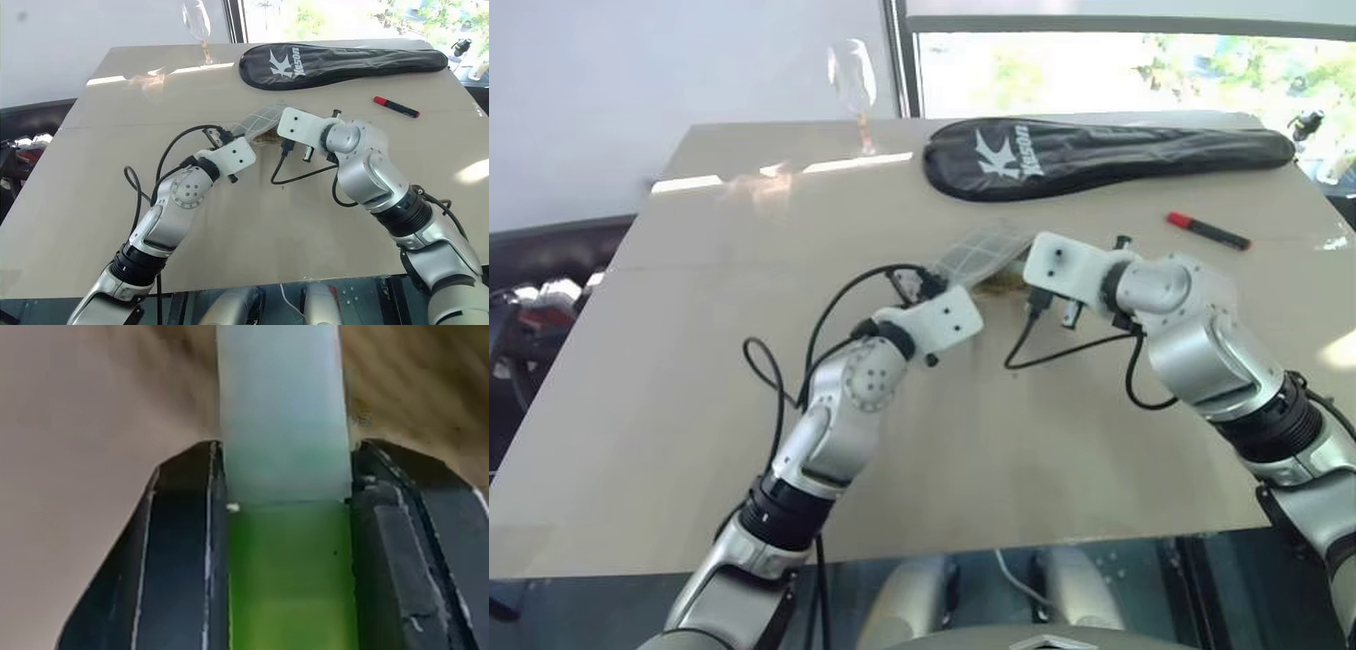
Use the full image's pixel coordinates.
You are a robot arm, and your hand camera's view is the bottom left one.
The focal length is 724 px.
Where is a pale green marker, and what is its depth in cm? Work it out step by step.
Position in the image: (271, 326)
Edges: (222, 435), (346, 428)
Apparent size = √((346 - 222)² + (435 - 428)²) = 124 px
Physical size ≈ 1.5 cm
Depth = focal length · physical size / apparent size = 724 · 1.5 / 124 = 8.8 cm
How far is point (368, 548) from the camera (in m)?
0.08
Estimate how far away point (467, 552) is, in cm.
6.8
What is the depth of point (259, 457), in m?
0.09
